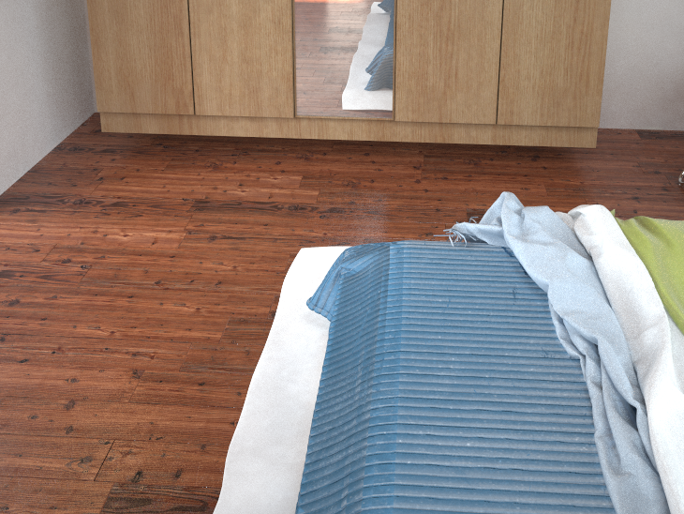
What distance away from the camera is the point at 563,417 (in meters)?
1.78

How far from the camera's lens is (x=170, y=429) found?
88.0 inches

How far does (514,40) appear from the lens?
3.27 m

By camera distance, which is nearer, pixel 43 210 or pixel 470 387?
pixel 470 387

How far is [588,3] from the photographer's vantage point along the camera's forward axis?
316 centimetres

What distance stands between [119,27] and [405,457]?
95.7 inches

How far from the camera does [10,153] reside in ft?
11.3

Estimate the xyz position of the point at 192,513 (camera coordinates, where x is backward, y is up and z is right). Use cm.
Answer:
(-200, -55, -33)

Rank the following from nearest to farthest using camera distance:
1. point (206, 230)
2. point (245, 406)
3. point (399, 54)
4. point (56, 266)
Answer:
point (245, 406) < point (56, 266) < point (206, 230) < point (399, 54)

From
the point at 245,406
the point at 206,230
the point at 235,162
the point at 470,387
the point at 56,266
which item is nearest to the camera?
the point at 470,387

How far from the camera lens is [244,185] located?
3.49 metres

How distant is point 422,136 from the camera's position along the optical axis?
11.7 feet

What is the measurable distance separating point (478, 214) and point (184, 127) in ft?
4.50

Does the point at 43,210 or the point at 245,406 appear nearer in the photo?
the point at 245,406

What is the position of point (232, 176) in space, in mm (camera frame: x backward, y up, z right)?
(-3560, 342, -471)

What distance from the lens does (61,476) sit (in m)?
2.11

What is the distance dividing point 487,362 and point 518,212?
1.99 ft

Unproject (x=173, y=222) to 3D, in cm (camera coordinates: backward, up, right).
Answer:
(-320, 13, -64)

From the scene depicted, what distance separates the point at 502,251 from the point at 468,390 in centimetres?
62

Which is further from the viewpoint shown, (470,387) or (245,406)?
(245,406)

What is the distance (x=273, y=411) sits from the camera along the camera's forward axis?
2.27 metres

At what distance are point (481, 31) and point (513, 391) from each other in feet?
6.11
